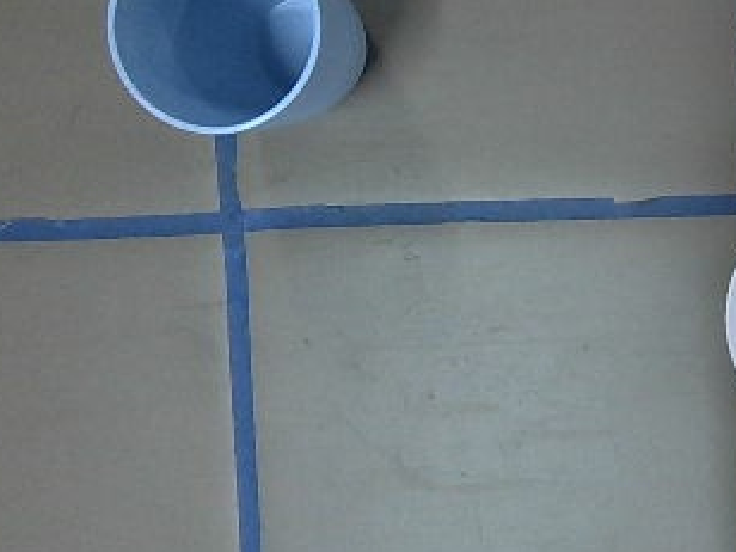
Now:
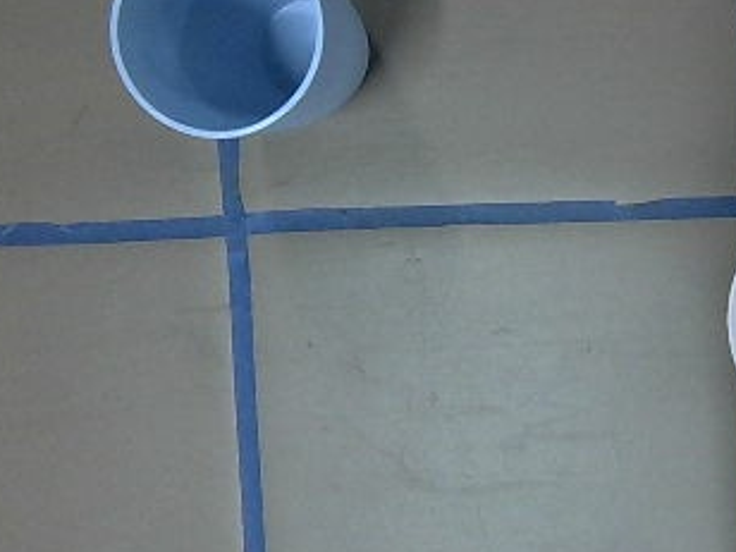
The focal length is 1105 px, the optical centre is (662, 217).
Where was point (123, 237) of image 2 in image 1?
[120, 234]
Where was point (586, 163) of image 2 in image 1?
[584, 161]
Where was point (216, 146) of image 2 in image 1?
[213, 143]
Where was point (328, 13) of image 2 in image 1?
[325, 9]
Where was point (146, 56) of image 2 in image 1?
[143, 51]
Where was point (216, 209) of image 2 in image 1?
[213, 205]
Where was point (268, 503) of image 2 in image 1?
[265, 500]
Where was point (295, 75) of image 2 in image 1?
[291, 72]
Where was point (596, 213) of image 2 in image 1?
[594, 211]
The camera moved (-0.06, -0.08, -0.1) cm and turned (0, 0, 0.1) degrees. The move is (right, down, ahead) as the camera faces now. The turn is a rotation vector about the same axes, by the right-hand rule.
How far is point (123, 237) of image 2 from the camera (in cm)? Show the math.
Same point in image 1: (120, 234)
Lens distortion: small
With the camera's turn undone = (120, 234) rotated by (0, 0, -0.1) degrees = (120, 235)
Shift in x = 120 - 123 = -3 px, too small to triangulate
Depth: about 51.4 cm
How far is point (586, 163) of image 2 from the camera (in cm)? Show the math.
Same point in image 1: (584, 161)
Lens distortion: small
With the camera's turn undone = (584, 161) rotated by (0, 0, -0.1) degrees = (584, 161)
Shift in x = 584 - 586 = -2 px, too small to triangulate
Depth: about 50.8 cm
